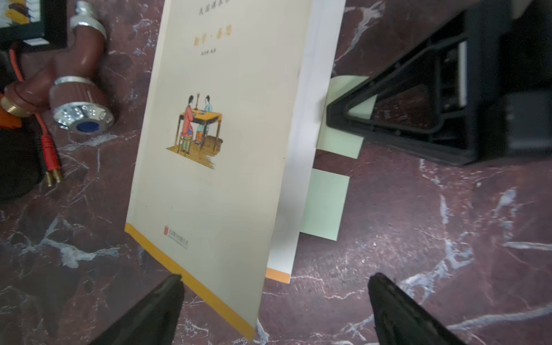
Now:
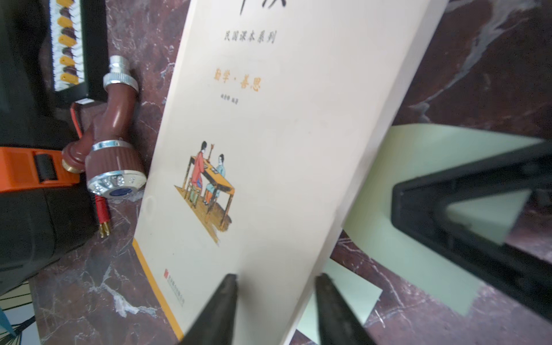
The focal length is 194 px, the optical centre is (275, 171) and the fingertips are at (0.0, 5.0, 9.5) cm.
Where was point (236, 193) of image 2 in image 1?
[223, 116]
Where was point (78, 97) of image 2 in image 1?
[28, 36]
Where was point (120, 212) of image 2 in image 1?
[75, 159]
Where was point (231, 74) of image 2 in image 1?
[207, 34]
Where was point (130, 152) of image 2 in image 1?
[99, 92]
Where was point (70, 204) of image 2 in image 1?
[13, 145]
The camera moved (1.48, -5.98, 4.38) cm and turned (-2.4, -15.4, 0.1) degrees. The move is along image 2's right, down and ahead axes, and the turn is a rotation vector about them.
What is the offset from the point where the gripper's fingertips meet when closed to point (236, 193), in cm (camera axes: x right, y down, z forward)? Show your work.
In image 1: (223, 116)
Lens distortion: small
Corrected for the turn = (223, 116) rotated by (2.4, 15.4, -0.1) degrees = (276, 109)
Shift in y = 109 - 193 = -84 px
Pixels from centre = 109 - 171 = -62 px
Depth = (focal length · move down - pixels from centre · move ahead) / shift = (194 · (-5.98) - (-62) · 4.38) / (-84) = (-1160.12 - (-271.56)) / (-84) = -888.56 / (-84) = 10.6 cm
Right of the camera = (x - centre x) · depth / focal length = (236 - 275) · 10.6 / 194 = -2.1 cm
Down from the camera = (y - centre y) · depth / focal length = (193 - 171) · 10.6 / 194 = 1.2 cm
Offset = (right, down, depth) - fingertips = (-2.1, 1.2, 10.6) - (0.0, 5.0, 9.5) = (-2.1, -3.8, 1.1) cm
Between the fingers? no
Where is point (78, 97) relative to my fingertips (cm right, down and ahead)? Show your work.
In image 1: (28, 36)
Lens distortion: small
Corrected for the turn = (28, 36) rotated by (2.4, 15.4, -0.1) degrees = (128, 58)
Shift in x = 128 - 78 = 50 px
Pixels from centre = 128 - 275 = -147 px
Depth = (focal length · move right - pixels from centre · move ahead) / shift = (194 · 1.48 - (-147) · 4.38) / 50 = (287.12 - (-643.86)) / 50 = 930.98 / 50 = 18.6 cm
Right of the camera ≈ -19.0 cm
Down from the camera ≈ -6.7 cm
Offset = (right, down, depth) - fingertips = (-19.0, -6.7, 18.6) - (0.0, 5.0, 9.5) = (-19.0, -11.7, 9.1) cm
Between the fingers? no
